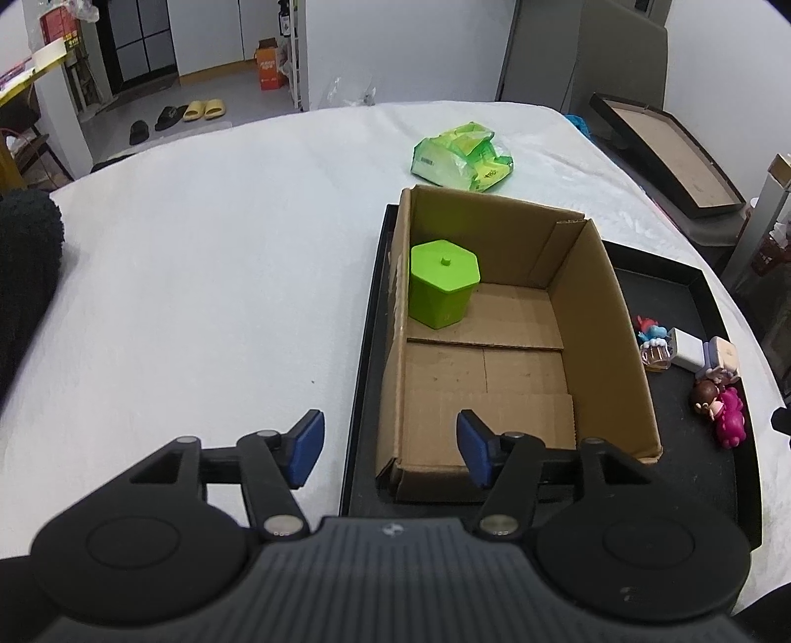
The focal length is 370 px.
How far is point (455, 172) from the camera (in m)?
0.398
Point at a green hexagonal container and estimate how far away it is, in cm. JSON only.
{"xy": [443, 283], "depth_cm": 25.3}
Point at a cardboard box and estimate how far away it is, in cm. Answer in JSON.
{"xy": [608, 316], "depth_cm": 22.4}
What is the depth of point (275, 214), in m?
0.379
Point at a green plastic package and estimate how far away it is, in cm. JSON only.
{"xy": [462, 157], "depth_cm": 39.0}
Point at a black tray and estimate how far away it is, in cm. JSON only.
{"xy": [659, 286], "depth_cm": 35.4}
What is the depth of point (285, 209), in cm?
38.4
